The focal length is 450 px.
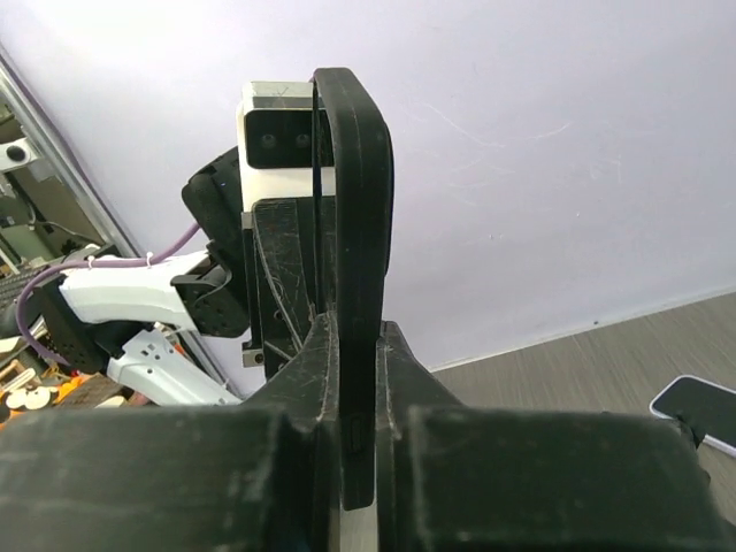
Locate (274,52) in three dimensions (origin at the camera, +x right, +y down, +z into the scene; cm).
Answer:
(-13.2, -30.9, 62.0)

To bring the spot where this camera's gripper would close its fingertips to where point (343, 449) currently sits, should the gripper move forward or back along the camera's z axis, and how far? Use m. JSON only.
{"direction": "back", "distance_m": 0.021}

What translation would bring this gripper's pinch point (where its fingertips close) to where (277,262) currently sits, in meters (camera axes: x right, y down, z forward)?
(-0.044, -0.024, 0.078)

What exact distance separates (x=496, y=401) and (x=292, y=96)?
1.767ft

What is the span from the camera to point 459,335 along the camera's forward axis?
2.642ft

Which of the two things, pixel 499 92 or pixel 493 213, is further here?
pixel 493 213

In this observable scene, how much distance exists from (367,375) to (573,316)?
735 millimetres

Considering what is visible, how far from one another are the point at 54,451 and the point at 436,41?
0.659m

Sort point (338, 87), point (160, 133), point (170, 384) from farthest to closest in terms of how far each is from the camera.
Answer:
point (160, 133) > point (170, 384) > point (338, 87)

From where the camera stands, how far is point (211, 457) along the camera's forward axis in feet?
0.109

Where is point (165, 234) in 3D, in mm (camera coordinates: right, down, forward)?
(-351, -71, 770)

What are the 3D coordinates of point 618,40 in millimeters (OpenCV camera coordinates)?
(321, -303, 575)

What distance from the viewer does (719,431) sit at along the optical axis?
47.0 centimetres

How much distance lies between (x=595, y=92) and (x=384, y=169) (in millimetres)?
633

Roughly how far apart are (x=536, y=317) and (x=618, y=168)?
0.888ft

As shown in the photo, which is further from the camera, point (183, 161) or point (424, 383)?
point (183, 161)

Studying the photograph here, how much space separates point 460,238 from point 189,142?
1.475ft

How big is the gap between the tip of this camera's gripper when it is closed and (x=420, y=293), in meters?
0.632

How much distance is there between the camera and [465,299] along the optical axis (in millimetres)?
772

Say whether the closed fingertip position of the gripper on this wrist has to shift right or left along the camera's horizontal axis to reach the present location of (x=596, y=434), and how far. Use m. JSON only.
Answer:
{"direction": "right", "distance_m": 0.019}

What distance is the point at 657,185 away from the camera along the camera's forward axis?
2.146 ft

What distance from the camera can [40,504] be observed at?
2.9 centimetres

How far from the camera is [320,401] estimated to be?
0.262ft

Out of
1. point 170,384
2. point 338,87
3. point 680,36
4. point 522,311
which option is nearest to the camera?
point 338,87

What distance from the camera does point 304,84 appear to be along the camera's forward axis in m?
0.243

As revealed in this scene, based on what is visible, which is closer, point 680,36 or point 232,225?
point 232,225

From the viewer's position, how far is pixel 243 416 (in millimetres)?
39
